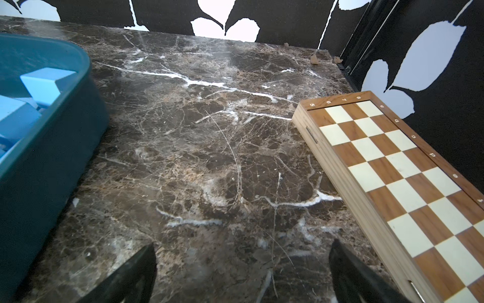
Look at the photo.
**Question:** To line the hand up with the dark teal tray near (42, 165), how far left or right, and how far up or down, in cm? Number only. Count left and down as positive.
**Answer:** 13.4, -3.1

**Question:** Of the chessboard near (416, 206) and the blue block near (44, 82), which do my fingertips lie closer to?
**Answer:** chessboard

**Question:** Depth of the dark teal tray from the viewer, in cm? Number only.
**Answer:** 11.5

